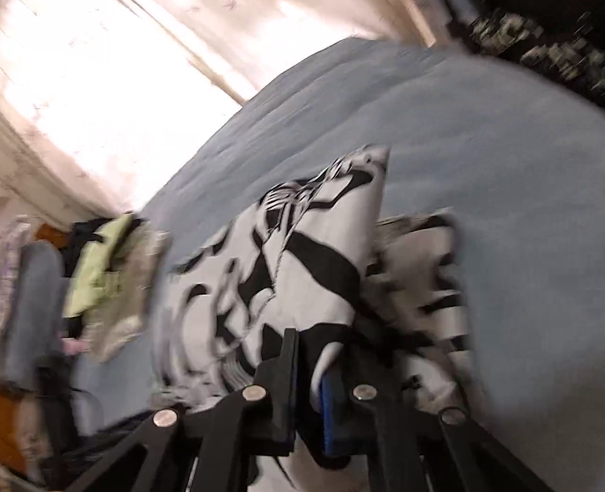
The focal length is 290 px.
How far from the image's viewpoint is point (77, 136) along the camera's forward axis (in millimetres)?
1067

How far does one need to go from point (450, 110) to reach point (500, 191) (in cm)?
16.1

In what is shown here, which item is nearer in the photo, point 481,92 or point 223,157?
point 481,92

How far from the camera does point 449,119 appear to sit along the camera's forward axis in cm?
29.2

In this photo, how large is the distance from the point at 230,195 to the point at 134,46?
3.306ft

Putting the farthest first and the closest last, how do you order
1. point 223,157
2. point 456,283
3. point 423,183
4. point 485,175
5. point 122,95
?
point 122,95
point 223,157
point 423,183
point 485,175
point 456,283

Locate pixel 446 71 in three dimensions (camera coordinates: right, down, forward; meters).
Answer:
(0.227, -0.283, 0.359)

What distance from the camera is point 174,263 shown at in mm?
569

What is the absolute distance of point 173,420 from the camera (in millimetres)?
60

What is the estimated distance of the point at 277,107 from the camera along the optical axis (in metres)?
0.748

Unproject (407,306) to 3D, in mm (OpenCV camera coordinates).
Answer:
(70, 40, 182)

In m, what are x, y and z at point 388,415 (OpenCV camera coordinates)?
(0.022, 0.042, 0.061)

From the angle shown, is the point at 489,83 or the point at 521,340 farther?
the point at 489,83

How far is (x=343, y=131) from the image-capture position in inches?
17.21

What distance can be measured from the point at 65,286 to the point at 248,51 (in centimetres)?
126.3

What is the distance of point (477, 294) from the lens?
17.1 centimetres

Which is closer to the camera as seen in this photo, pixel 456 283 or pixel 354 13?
pixel 456 283

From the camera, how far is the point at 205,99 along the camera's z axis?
1.113 metres

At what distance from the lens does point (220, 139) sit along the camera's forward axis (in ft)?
3.270

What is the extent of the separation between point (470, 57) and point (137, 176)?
58.28 inches

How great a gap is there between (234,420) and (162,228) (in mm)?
845

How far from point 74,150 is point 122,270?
44.69 inches

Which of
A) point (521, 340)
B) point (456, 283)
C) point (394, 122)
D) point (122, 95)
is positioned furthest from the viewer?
point (122, 95)
